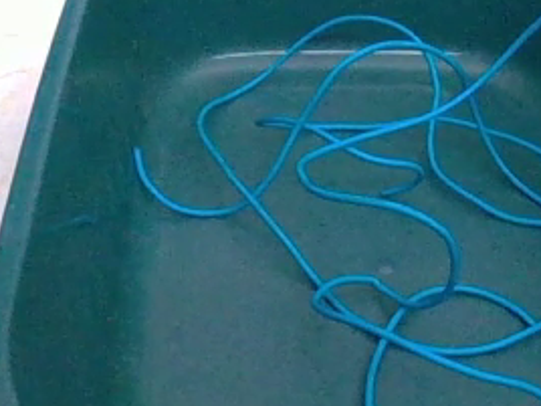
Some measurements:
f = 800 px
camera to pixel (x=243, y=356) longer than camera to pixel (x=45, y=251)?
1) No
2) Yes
2
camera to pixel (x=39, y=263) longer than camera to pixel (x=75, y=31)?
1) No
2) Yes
1
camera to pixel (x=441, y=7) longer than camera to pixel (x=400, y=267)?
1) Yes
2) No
1
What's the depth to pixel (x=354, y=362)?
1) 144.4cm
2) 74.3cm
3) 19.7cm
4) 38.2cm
3
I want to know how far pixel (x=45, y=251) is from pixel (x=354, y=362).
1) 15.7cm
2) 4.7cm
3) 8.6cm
3
